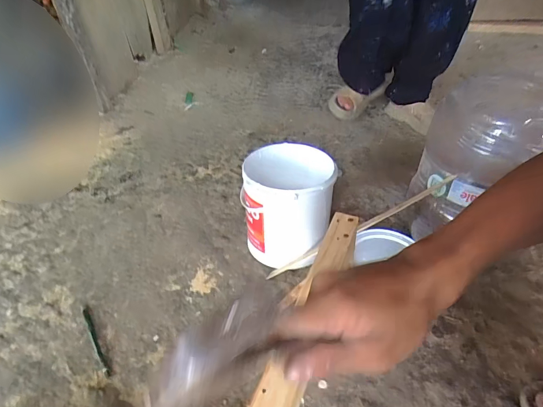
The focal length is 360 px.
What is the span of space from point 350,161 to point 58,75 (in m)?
0.943

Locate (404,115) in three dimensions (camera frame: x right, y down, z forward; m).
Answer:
(0.479, -0.317, 1.269)

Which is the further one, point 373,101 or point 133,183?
point 373,101

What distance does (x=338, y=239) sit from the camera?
0.476 m

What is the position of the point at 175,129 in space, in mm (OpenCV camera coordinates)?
(-319, -247, 1223)

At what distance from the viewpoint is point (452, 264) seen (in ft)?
0.835

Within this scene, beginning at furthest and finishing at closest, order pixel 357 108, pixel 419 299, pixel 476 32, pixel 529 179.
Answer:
1. pixel 476 32
2. pixel 357 108
3. pixel 529 179
4. pixel 419 299

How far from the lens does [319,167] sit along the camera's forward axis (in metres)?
0.782

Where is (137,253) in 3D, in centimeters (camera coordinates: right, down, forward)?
(-28.2, 10.7, 76.9)

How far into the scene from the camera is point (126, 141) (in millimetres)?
1140

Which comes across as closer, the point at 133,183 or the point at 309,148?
the point at 309,148

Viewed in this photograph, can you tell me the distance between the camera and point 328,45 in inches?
91.39

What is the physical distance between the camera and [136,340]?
0.608m

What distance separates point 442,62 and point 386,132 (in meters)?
0.315

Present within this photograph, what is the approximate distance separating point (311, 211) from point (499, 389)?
408mm

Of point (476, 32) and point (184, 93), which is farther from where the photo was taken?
point (476, 32)

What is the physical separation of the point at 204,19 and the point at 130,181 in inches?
60.49

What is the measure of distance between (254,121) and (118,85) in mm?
584

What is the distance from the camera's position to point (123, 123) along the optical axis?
1224 millimetres

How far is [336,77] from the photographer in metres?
1.573

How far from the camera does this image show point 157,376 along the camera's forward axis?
55.9 cm

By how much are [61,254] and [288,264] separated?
0.475 m

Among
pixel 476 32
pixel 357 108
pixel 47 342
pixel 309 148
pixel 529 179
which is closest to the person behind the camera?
pixel 529 179
